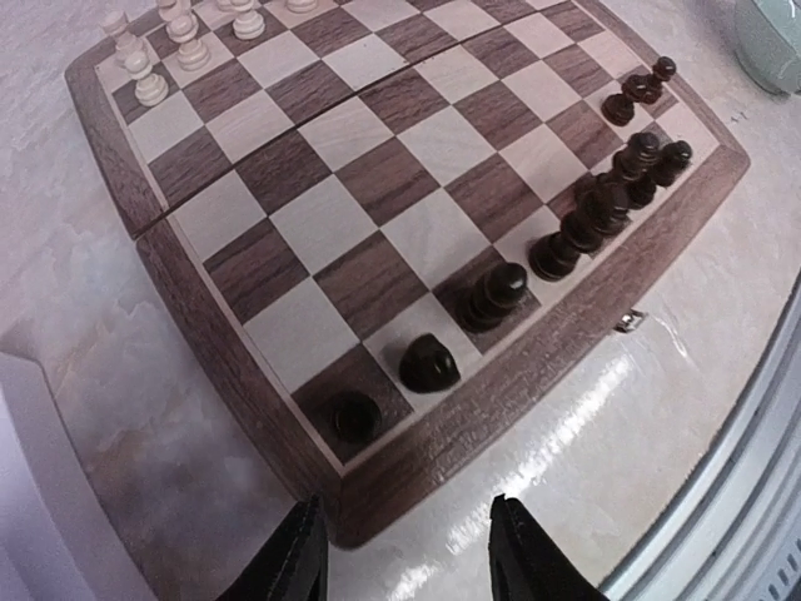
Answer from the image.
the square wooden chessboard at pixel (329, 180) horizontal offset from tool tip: 2.9 centimetres left.
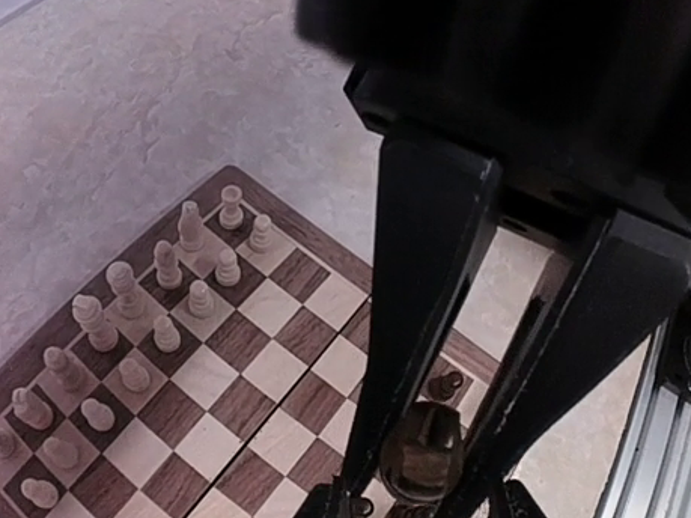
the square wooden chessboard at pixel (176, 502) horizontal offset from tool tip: 12.8 centimetres left.
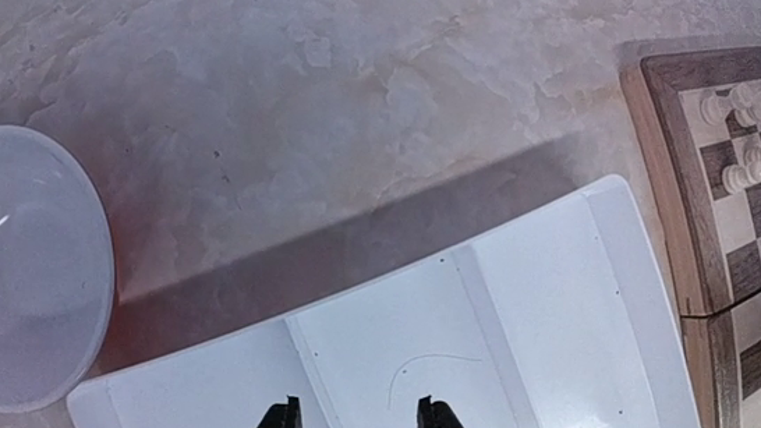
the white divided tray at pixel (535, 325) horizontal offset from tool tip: 8.9 centimetres right.
